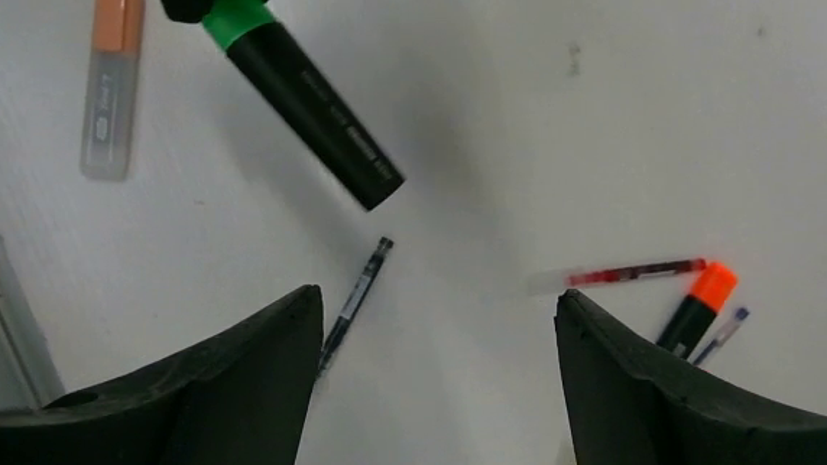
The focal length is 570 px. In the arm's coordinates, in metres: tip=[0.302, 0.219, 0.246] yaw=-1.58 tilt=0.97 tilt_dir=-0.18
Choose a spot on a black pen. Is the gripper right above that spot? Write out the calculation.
Black pen: pixel (378, 259)
Spot straight below the gripper: (372, 282)
Offset right in the picture ~ 0.004 m
Offset up in the picture ~ 0.015 m
Picture right, in the arm's axes = (cos(yaw), sin(yaw)) = (cos(-1.58), sin(-1.58)) = (-0.009, -1.000)
Picture up, in the arm's axes = (-sin(yaw), cos(yaw)) = (1.000, -0.009)
Move = offset right * picture right + offset up * picture up = 0.004 * (-0.009, -1.000) + 0.015 * (1.000, -0.009) = (0.015, -0.004) m
Target = tip + move = (0.302, 0.219) + (0.015, -0.004) = (0.317, 0.215) m
Distance to move = sqrt(0.015**2 + (-0.004)**2) = 0.016 m
Lined up (within 0.02 m)? 0.016 < 0.02, so yes
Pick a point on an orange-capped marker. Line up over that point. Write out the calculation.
Orange-capped marker: pixel (714, 285)
Spot straight below the gripper: (372, 282)
Offset right in the picture ~ 0.250 m
Offset up in the picture ~ -0.003 m
Picture right, in the arm's axes = (cos(yaw), sin(yaw)) = (cos(-1.58), sin(-1.58)) = (-0.009, -1.000)
Picture up, in the arm's axes = (-sin(yaw), cos(yaw)) = (1.000, -0.009)
Move = offset right * picture right + offset up * picture up = 0.250 * (-0.009, -1.000) + (-0.003) * (1.000, -0.009) = (-0.005, -0.250) m
Target = tip + move = (0.302, 0.219) + (-0.005, -0.250) = (0.297, -0.031) m
Distance to move = sqrt((-0.005)**2 + (-0.250)**2) = 0.250 m
Lined up already (within 0.02 m)? 0.250 >= 0.02, so no
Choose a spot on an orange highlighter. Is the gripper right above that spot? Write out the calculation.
Orange highlighter: pixel (117, 7)
Spot straight below the gripper: (372, 282)
Offset right in the picture ~ -0.152 m
Offset up in the picture ~ 0.162 m
Picture right, in the arm's axes = (cos(yaw), sin(yaw)) = (cos(-1.58), sin(-1.58)) = (-0.009, -1.000)
Picture up, in the arm's axes = (-sin(yaw), cos(yaw)) = (1.000, -0.009)
Move = offset right * picture right + offset up * picture up = -0.152 * (-0.009, -1.000) + 0.162 * (1.000, -0.009) = (0.163, 0.151) m
Target = tip + move = (0.302, 0.219) + (0.163, 0.151) = (0.465, 0.370) m
Distance to move = sqrt(0.163**2 + 0.151**2) = 0.222 m
Lined up (within 0.02 m)? 0.222 >= 0.02, so no
